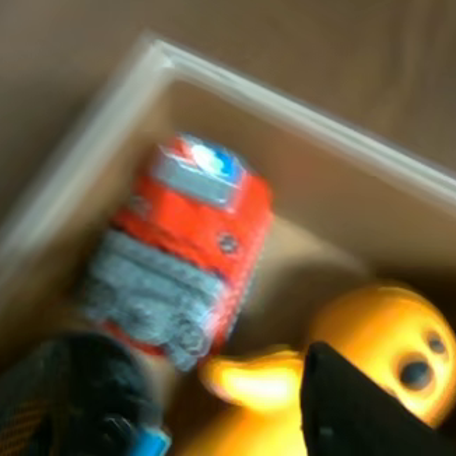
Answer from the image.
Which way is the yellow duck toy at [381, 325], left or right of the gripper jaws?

right

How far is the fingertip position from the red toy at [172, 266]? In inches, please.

3.9 inches

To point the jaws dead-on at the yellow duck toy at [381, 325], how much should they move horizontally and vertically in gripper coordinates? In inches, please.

3.4 inches right and 2.3 inches down

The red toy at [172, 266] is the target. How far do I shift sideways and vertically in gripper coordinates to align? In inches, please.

0.1 inches left and 1.5 inches down

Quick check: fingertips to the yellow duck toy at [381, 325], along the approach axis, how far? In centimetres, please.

7.9 centimetres

